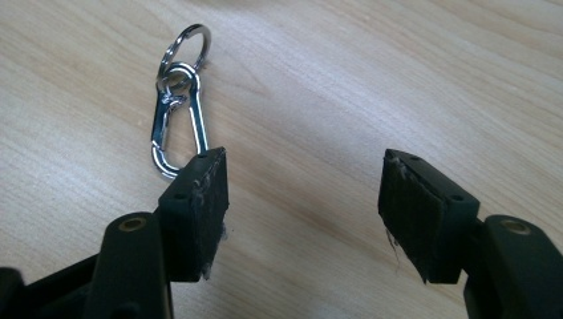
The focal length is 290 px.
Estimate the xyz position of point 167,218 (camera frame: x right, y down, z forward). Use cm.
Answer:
(-2.6, 1.4, 6.7)

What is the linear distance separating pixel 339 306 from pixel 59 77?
0.511ft

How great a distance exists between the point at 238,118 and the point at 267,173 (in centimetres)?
2.7

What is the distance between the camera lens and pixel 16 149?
0.383 feet

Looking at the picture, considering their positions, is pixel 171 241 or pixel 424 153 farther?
pixel 424 153

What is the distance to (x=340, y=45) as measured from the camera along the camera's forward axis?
137 millimetres

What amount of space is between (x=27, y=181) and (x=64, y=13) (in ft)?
0.238

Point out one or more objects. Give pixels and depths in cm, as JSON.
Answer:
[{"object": "carabiner", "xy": [177, 126], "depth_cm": 12.5}]

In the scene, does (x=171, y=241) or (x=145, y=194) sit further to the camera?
(x=145, y=194)

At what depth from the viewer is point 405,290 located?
0.131 m

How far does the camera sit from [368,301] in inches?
5.06

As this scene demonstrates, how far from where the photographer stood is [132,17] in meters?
0.127

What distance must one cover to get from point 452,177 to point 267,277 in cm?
9.9

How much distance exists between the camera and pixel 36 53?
121 millimetres

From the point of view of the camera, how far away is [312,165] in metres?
0.131

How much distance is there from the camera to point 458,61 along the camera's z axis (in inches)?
5.64

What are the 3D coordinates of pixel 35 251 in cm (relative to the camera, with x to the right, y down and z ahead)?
(-9.8, 3.7, 11.4)

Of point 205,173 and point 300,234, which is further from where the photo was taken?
point 300,234
